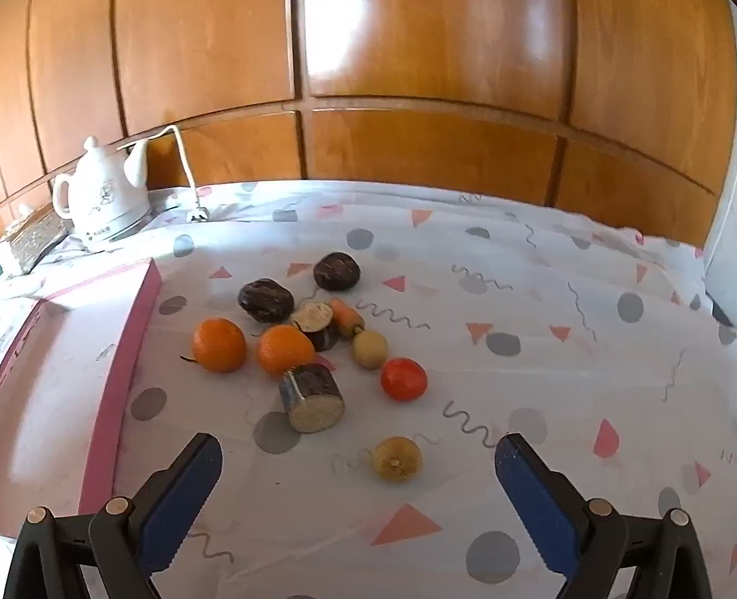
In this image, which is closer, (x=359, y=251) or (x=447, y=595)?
(x=447, y=595)

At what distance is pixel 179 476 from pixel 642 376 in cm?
34.1

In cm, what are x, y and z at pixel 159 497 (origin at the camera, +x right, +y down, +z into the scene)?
(-5.4, 4.9, 6.2)

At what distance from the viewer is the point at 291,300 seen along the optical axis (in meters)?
0.276

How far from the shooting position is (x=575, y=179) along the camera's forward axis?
423mm

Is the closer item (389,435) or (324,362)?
(389,435)

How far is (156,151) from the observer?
492 mm

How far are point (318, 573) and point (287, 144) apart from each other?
20.83 inches

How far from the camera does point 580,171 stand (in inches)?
16.25

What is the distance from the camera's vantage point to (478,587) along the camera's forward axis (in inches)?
4.37

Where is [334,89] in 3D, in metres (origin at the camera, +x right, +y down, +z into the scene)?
(-0.046, -0.308, 0.414)

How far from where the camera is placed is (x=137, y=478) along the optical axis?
0.147 metres

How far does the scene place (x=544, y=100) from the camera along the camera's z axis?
0.367 metres

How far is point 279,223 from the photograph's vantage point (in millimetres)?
388

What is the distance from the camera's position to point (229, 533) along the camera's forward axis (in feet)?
0.431

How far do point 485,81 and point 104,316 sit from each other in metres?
0.554

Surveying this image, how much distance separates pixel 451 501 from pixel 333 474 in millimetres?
69

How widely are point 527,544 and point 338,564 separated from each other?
4.02 inches

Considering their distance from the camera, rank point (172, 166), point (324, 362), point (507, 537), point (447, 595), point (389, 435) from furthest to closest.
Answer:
point (172, 166), point (324, 362), point (389, 435), point (507, 537), point (447, 595)

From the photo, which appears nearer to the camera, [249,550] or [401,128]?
[249,550]

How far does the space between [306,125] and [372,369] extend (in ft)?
1.323

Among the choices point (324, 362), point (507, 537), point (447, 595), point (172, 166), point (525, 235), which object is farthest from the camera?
point (172, 166)

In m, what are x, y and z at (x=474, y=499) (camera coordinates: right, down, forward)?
(0.061, 0.109, 0.154)
